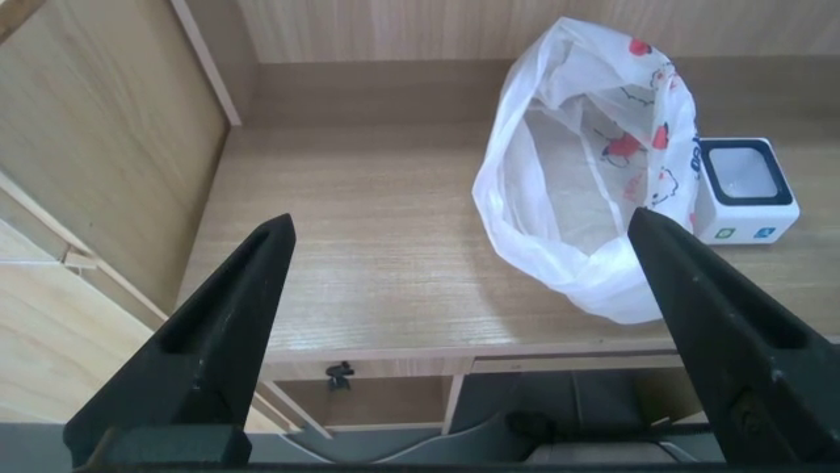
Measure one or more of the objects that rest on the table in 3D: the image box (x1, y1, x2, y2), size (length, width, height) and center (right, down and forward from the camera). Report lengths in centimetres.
1. white plastic bag: [472, 18, 700, 323], [32.9, 20.7, 13.5], [17.7, -7.7, 47.6] cm

